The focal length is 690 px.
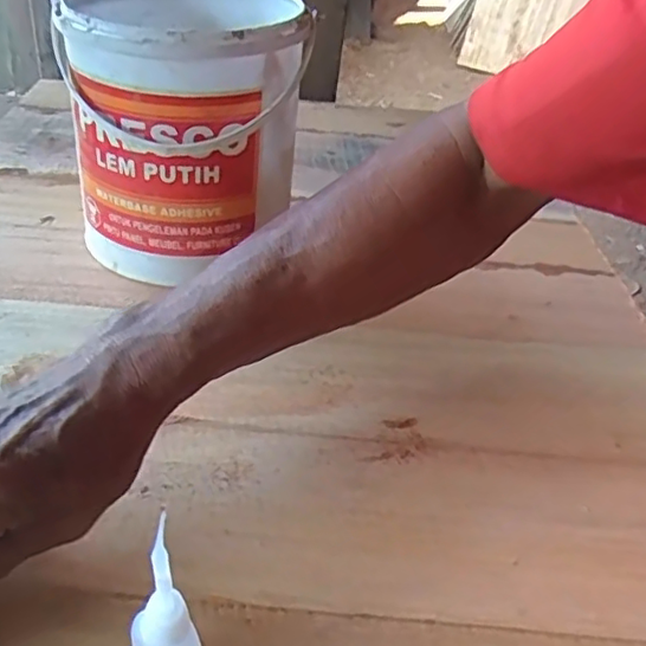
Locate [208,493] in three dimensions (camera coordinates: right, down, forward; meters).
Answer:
(-0.063, 0.093, 0.376)

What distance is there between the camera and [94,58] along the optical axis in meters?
0.430

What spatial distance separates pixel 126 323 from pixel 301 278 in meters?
0.091

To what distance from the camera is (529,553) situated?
14.39 inches

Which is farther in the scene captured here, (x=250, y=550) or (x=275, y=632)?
(x=250, y=550)

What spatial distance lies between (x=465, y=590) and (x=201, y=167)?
30.8 centimetres

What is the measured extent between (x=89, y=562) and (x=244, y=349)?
0.423 feet

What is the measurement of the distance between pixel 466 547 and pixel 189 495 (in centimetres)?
14.7

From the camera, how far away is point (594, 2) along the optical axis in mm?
325

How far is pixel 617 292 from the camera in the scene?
1.924ft

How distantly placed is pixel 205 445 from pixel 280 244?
130 mm

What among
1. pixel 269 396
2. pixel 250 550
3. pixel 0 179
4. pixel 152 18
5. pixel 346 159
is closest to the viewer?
pixel 250 550

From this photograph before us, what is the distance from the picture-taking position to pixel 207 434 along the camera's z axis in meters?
0.408

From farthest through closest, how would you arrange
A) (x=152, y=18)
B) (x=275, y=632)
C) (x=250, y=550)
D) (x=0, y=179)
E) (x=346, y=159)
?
1. (x=346, y=159)
2. (x=0, y=179)
3. (x=152, y=18)
4. (x=250, y=550)
5. (x=275, y=632)

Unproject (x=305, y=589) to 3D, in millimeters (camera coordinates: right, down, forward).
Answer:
(-9, 128, 336)

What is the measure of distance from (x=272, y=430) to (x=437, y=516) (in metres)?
0.106

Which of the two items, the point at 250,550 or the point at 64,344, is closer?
the point at 250,550

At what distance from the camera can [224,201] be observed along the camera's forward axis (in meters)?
0.493

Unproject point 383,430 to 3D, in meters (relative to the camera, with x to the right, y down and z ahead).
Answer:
(0.036, 0.065, 0.426)

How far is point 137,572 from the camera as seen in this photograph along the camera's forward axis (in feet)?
1.093

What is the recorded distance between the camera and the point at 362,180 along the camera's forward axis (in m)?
0.369

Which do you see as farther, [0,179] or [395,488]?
[0,179]

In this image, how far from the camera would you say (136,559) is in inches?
13.40
